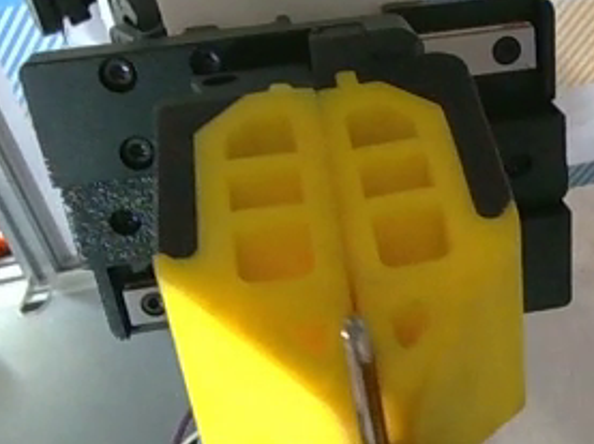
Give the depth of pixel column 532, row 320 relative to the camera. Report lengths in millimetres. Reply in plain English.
Looks like 637 millimeters.
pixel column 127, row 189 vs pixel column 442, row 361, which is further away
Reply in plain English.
Pixel column 127, row 189 is the farther one.
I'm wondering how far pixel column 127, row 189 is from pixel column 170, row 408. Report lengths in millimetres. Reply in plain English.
About 518 millimeters, straight-line.
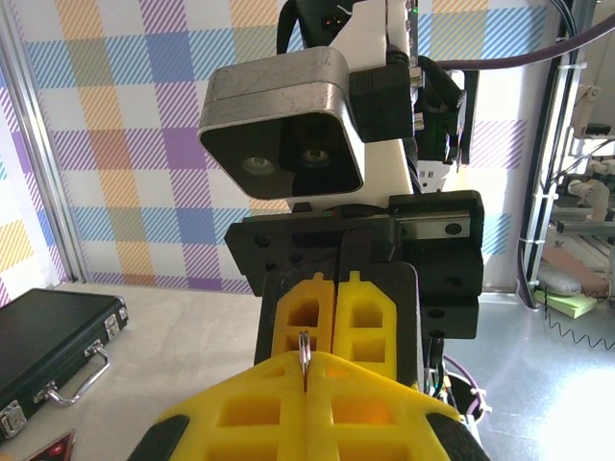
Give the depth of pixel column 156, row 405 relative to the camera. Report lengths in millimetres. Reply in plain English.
Looks like 528 millimeters.
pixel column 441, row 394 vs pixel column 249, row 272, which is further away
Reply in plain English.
Pixel column 441, row 394 is the farther one.
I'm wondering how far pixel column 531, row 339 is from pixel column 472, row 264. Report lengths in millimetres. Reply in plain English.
About 593 millimeters, straight-line.
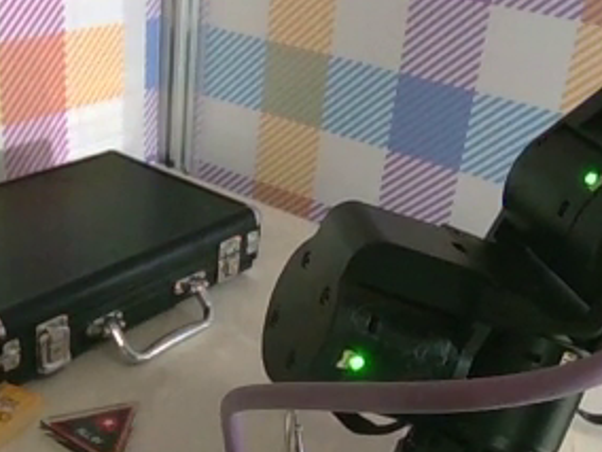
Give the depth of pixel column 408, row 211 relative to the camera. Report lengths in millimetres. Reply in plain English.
Looks like 942 millimeters.
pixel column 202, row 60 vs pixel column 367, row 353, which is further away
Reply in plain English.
Pixel column 202, row 60 is the farther one.
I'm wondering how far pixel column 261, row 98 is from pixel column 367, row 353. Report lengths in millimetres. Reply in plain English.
About 761 millimeters, straight-line.
